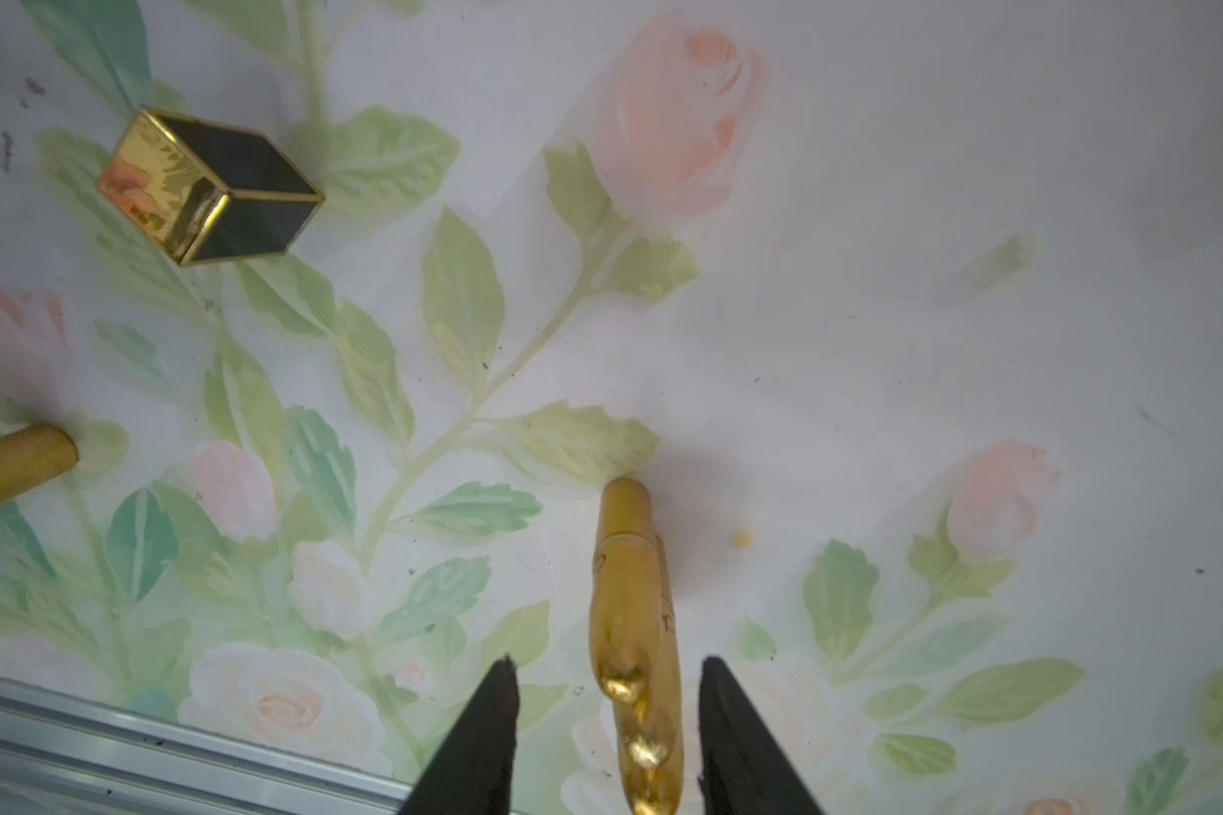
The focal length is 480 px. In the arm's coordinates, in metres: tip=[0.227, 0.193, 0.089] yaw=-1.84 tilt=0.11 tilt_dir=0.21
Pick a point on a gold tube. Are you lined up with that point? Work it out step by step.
Gold tube: at (626, 601)
Going straight down, the gripper lands at: (616, 563)
Gap right in the image ≈ 0.002 m
Gap up in the image ≈ -0.005 m
Image right, in the arm's axes = (cos(yaw), sin(yaw)) = (cos(-1.84), sin(-1.84)) = (-0.266, -0.964)
Image up, in the arm's axes = (-sin(yaw), cos(yaw)) = (0.964, -0.266)
Move = gap right * image right + gap up * image up = 0.002 * (-0.266, -0.964) + (-0.005) * (0.964, -0.266) = (-0.005, -0.001) m
New position = tip + move = (0.227, 0.193) + (-0.005, -0.001) = (0.222, 0.192) m
Distance to move = sqrt((-0.005)^2 + (-0.001)^2) = 0.005 m
Lined up (within 0.02 m)? 0.005 < 0.02, so yes
